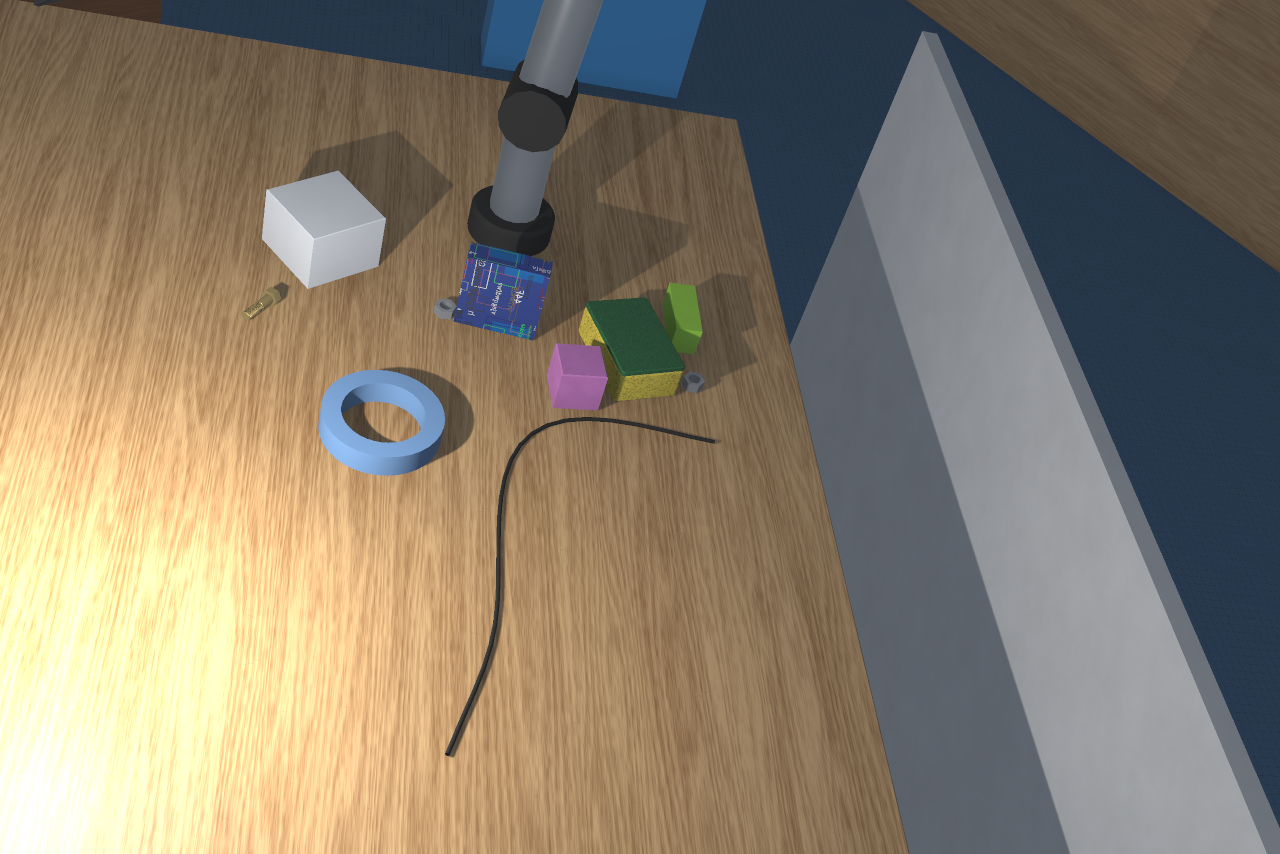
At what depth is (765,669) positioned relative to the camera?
1291 mm

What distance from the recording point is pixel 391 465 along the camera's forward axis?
52.52 inches

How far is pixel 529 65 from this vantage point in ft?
4.84

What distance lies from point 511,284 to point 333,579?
1.216 feet

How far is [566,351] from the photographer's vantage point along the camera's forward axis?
1.45 meters

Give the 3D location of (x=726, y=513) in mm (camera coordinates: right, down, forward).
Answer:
(81, 81, 1413)

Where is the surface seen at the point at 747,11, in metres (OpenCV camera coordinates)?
(0.256, -0.988, 3.589)

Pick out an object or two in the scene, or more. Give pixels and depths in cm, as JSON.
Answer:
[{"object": "cube", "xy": [577, 376], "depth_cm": 143.1}]

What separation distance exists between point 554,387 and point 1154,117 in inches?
96.11

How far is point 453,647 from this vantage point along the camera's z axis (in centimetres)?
122.7

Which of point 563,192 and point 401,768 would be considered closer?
point 401,768

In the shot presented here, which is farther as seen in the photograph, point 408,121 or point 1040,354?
point 408,121

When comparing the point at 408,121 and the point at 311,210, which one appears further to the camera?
the point at 408,121

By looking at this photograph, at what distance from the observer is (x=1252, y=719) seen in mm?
2344

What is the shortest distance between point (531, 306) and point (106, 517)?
0.46m

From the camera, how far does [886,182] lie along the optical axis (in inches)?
75.66

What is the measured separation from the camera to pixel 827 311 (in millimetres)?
2080

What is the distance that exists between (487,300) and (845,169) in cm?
185.3
